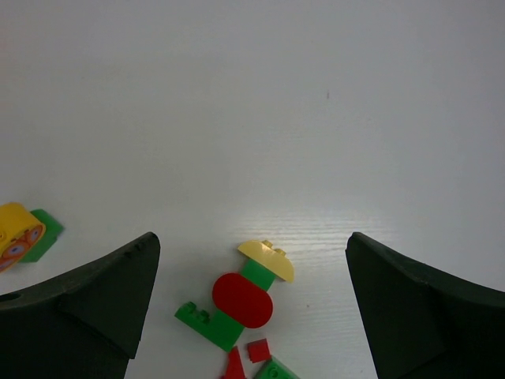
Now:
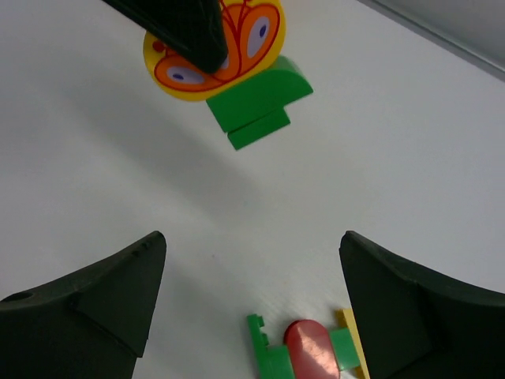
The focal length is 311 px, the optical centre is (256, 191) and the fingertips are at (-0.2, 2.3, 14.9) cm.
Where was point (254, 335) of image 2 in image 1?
[188, 320]
